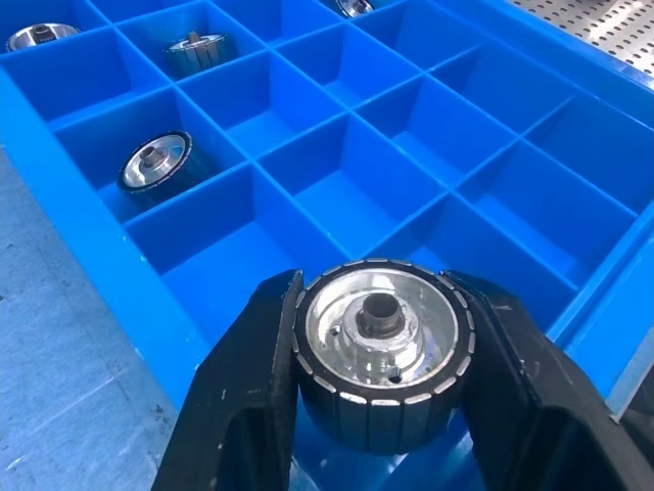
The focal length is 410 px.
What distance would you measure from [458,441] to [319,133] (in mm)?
128

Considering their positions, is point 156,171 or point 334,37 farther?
point 334,37

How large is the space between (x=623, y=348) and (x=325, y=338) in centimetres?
8.1

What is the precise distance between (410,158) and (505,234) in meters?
0.05

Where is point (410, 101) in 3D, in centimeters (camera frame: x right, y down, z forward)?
(4.1, -7.5, 20.4)

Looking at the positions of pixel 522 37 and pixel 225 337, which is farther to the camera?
pixel 522 37

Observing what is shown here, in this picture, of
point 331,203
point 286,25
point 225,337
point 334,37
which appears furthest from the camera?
point 286,25

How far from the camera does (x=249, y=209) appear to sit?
0.17 meters

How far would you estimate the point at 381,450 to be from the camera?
74mm

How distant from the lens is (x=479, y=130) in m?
0.19

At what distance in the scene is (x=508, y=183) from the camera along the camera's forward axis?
7.50 inches

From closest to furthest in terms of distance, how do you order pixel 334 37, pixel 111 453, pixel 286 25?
pixel 111 453, pixel 334 37, pixel 286 25

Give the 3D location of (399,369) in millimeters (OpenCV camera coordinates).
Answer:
(12, 22, 70)

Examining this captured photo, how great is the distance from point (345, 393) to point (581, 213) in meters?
0.15

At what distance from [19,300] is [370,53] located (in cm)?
19.9

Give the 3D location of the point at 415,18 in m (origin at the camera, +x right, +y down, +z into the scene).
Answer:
(0.052, -0.138, 0.239)

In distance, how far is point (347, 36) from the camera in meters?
0.22

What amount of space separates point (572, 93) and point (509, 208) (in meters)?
0.07

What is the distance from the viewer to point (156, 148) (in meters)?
0.17

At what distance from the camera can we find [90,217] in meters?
0.11

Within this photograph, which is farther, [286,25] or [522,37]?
[286,25]

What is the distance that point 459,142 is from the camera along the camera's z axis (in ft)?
0.66

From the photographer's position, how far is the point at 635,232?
0.440 ft
